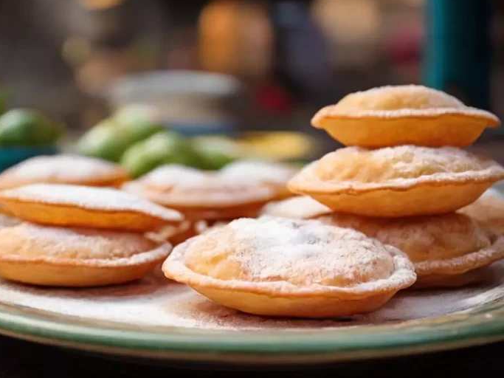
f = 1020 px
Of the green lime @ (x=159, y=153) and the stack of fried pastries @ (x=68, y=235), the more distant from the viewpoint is the green lime.
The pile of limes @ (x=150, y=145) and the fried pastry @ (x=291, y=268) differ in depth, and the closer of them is the fried pastry.
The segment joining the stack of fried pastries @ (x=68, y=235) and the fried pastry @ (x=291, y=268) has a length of 0.110 metres.
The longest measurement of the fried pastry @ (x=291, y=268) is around 0.095 metres.
